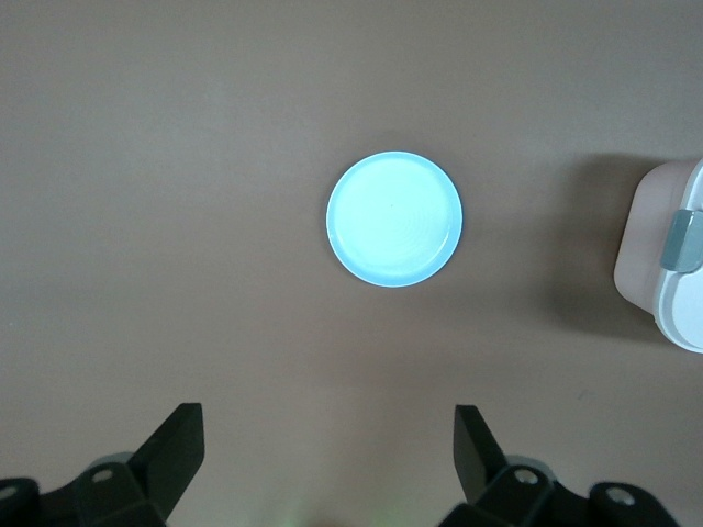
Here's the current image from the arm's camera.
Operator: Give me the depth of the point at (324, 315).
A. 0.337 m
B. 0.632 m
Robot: B.
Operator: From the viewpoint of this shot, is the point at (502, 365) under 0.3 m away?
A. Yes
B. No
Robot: B.
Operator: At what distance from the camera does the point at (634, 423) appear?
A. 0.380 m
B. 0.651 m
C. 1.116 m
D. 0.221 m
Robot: B.
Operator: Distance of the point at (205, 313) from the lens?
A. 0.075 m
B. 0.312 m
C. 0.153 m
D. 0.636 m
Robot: D.
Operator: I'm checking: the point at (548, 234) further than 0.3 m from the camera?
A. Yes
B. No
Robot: A.
